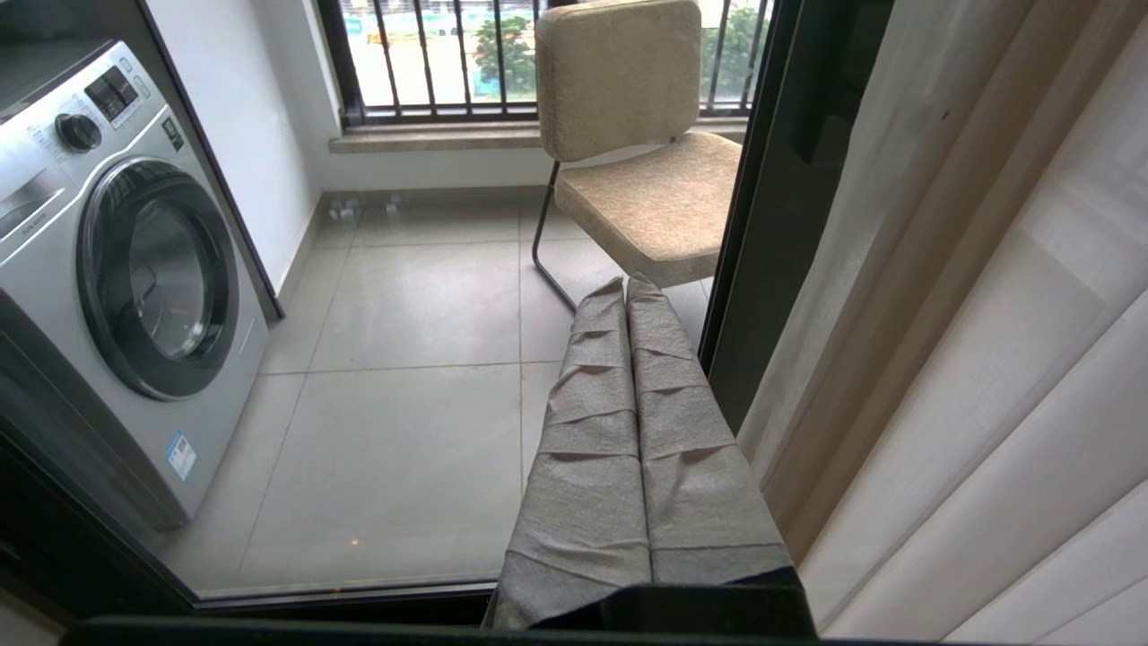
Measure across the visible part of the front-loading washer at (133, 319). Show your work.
True span ≈ 84.3 cm
Endpoints: (133, 56), (133, 500)
Apparent span = 500 − 56 = 444 px
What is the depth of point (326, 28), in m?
1.84
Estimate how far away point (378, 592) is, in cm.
110.0
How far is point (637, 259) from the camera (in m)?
1.32
